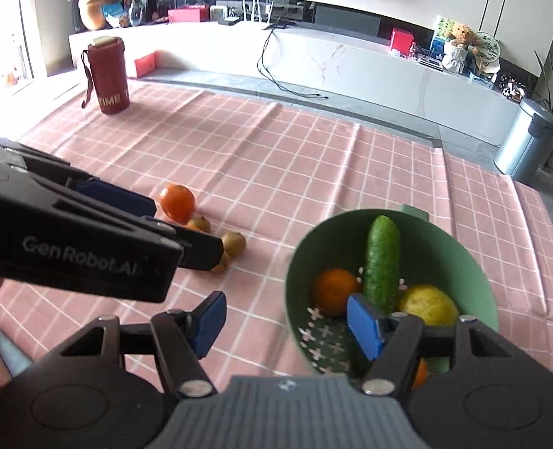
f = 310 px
Given the dark red bottle at (108, 78) and pixel (95, 174), the farther one from the lens is the dark red bottle at (108, 78).
The distance between the lens and pixel (225, 267) is 0.334 metres.
Of pixel (490, 168) and pixel (351, 63), the one with the larger depth is pixel (351, 63).
Along the camera's viewing axis, pixel (325, 110) is 1.498 metres out.
The nearer to the camera, of pixel (141, 91) and pixel (415, 162), is pixel (415, 162).
